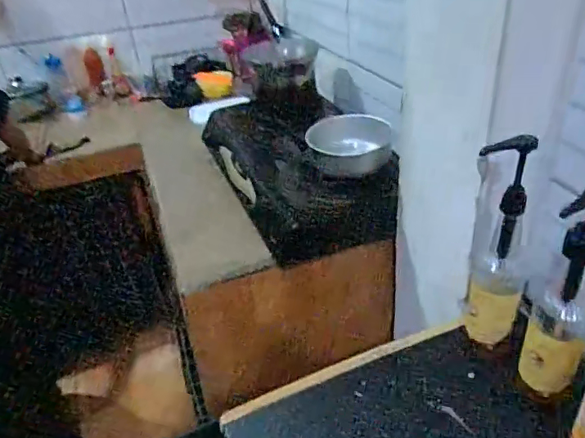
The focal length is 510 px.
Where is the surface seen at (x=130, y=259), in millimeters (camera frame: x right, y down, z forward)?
(-599, 150, 1921)

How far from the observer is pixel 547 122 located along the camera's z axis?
0.780 meters

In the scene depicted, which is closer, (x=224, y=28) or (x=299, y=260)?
(x=299, y=260)

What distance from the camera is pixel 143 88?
2109 millimetres

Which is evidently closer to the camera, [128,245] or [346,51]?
[346,51]

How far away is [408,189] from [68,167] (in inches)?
48.29

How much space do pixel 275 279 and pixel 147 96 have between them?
4.122 ft

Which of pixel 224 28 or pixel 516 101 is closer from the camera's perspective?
pixel 516 101

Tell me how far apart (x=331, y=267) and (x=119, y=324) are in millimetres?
1057

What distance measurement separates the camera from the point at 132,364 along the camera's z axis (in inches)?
73.55

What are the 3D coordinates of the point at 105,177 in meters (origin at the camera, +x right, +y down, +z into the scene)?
(-0.666, -0.147, 1.848)

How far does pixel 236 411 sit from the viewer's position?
79.2 cm

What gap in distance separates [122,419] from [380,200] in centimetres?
124.9

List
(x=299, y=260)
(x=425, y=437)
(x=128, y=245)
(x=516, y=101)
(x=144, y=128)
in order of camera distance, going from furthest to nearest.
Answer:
(x=144, y=128)
(x=128, y=245)
(x=299, y=260)
(x=516, y=101)
(x=425, y=437)

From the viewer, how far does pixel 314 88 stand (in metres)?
1.444

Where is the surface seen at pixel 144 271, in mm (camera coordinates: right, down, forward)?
(-549, 196, 1923)

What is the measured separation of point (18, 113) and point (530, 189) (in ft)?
6.208

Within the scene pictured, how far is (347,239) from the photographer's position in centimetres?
115.8

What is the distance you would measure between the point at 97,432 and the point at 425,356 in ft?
4.542

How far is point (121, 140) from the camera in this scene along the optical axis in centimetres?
208.8

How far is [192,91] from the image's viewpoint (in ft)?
6.807

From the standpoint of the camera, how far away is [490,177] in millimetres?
765

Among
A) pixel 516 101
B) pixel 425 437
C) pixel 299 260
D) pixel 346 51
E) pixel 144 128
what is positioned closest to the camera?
pixel 425 437
